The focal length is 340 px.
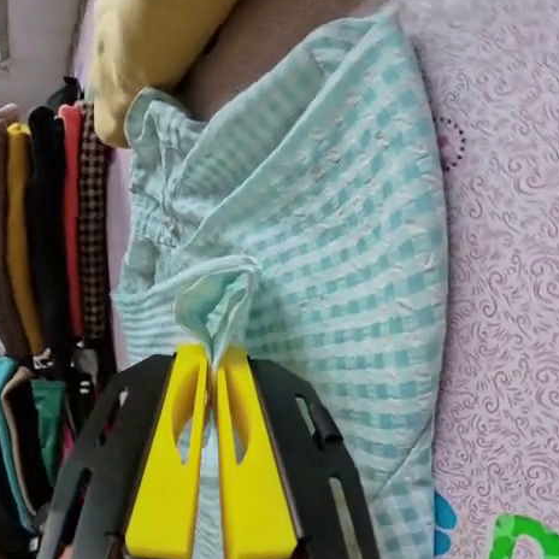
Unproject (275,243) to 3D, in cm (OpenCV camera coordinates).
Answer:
(-0.3, -2.6, 25.2)

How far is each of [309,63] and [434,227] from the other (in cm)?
12.7

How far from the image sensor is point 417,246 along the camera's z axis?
16.0 centimetres

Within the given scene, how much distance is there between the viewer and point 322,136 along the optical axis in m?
0.20

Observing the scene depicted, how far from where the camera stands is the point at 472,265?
0.16 metres

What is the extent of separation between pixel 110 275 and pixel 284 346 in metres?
0.70

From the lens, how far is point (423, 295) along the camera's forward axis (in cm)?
15.8

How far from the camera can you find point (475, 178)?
15.3 centimetres

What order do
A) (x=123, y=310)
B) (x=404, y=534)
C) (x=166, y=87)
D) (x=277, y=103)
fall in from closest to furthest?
(x=404, y=534)
(x=277, y=103)
(x=166, y=87)
(x=123, y=310)

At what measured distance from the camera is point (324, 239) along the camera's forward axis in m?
0.21

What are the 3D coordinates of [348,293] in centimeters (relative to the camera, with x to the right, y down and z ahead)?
(4.1, 0.7, 20.0)

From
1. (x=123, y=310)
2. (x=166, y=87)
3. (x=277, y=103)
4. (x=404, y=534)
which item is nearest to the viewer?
(x=404, y=534)

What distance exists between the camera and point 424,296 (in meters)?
0.16

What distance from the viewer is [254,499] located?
0.200ft

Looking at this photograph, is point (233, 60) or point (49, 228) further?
point (49, 228)

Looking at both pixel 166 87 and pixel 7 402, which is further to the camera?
pixel 7 402

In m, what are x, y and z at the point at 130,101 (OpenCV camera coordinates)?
(-0.179, -0.241, 0.387)

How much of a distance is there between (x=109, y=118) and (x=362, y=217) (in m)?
0.44

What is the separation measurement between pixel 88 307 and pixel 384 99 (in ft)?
3.00

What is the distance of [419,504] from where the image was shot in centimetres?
15.2

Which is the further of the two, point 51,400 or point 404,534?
point 51,400

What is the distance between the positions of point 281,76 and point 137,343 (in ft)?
1.66

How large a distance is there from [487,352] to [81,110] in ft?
3.02
